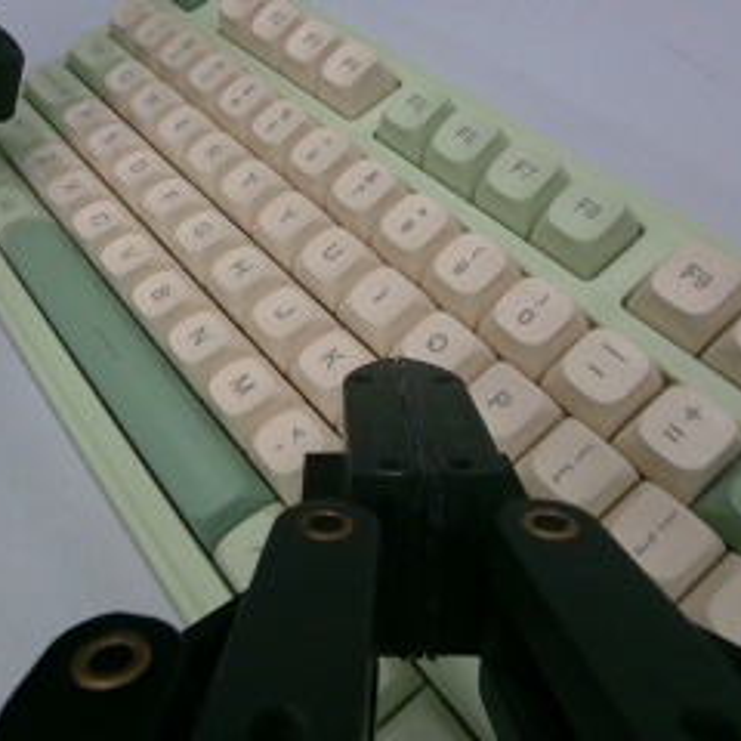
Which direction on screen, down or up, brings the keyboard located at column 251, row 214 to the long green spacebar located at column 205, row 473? down
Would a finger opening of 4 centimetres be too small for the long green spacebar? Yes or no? no
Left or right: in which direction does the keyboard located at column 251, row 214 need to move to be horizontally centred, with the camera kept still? right
